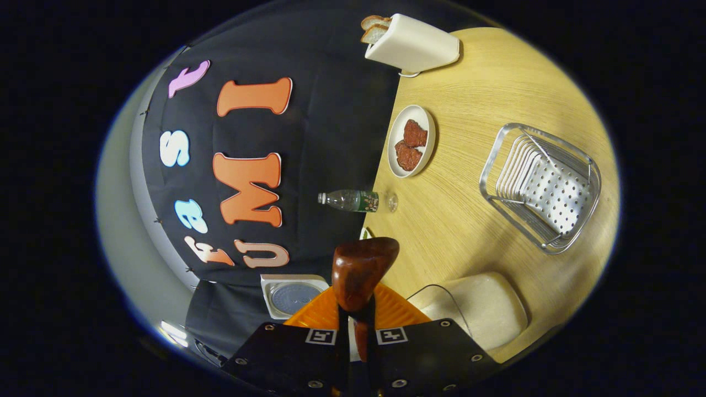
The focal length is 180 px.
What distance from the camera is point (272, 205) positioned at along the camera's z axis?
675mm

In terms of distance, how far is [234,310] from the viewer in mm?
796

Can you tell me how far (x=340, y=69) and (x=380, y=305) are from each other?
66.3 cm

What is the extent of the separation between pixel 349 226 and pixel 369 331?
2.465ft

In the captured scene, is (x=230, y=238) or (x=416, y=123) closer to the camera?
(x=416, y=123)

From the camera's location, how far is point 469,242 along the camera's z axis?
9.42 inches

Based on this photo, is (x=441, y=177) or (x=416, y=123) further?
(x=416, y=123)

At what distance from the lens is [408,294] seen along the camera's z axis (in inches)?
15.74

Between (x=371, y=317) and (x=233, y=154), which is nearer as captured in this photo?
(x=371, y=317)

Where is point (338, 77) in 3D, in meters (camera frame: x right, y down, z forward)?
(-0.050, -0.466, 0.441)

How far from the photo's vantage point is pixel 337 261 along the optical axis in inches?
3.35

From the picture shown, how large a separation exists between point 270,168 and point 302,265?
654mm

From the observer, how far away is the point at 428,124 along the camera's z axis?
12.22 inches

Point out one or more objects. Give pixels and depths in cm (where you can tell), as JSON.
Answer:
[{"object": "wire chopstick holder", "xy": [543, 184]}, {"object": "wooden spoon", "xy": [361, 273], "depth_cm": 8.3}]

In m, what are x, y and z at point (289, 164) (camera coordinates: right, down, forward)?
(-0.233, -0.156, 0.592)

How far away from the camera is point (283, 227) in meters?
0.746

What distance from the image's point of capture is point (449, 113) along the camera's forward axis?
0.889ft

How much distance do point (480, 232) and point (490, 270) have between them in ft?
0.228
